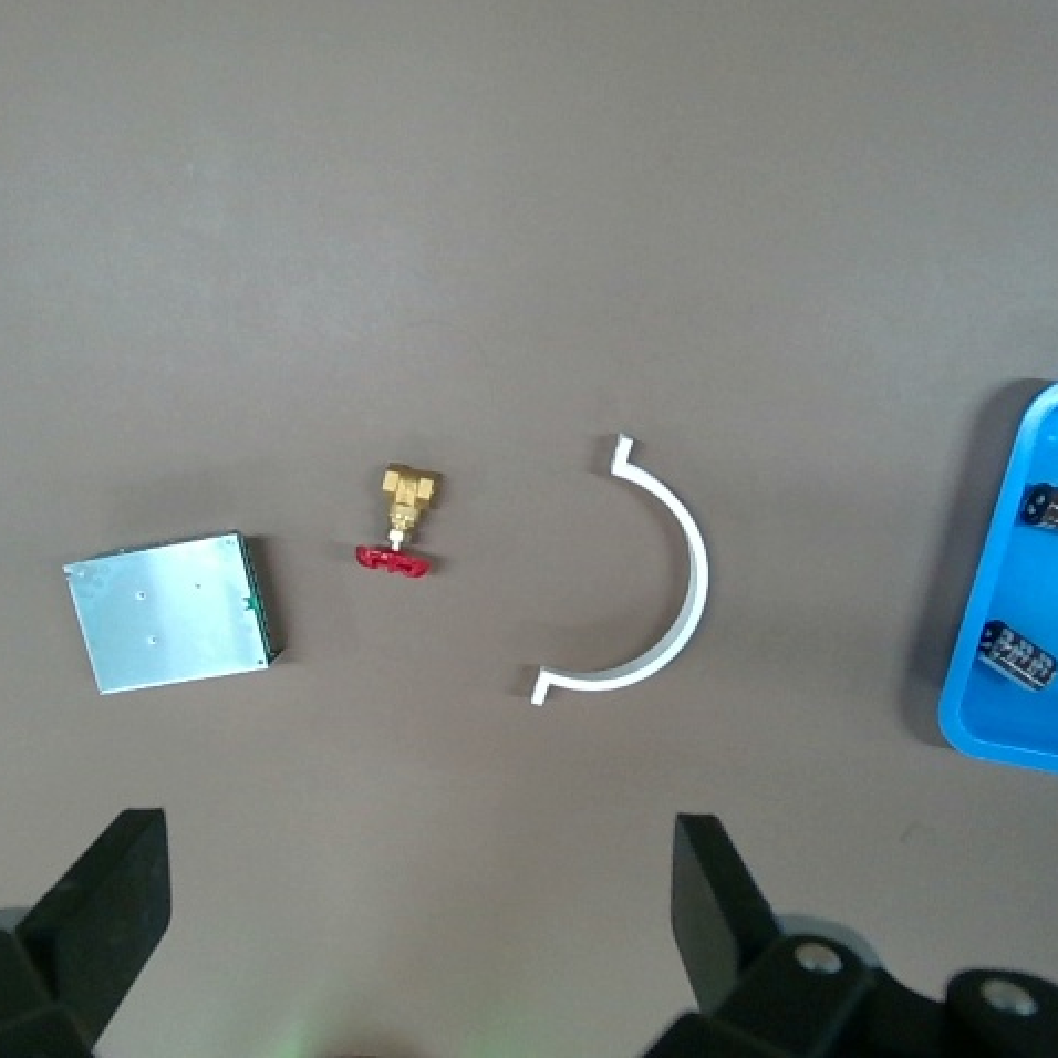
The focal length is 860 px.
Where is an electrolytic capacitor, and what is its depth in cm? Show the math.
Position in the image: (1005, 649)
Opposite edges: (982, 635), (1050, 680)
Size in the image = sqrt((1050 - 982)^2 + (680 - 635)^2) = 82 px
Actual size ≈ 5.2 cm
Distance = focal length * actual size / size in the image = 860 * 5.2 / 82 = 54.5 cm
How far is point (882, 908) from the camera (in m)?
0.645
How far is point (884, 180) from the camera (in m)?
0.550
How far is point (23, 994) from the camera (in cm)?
9.5
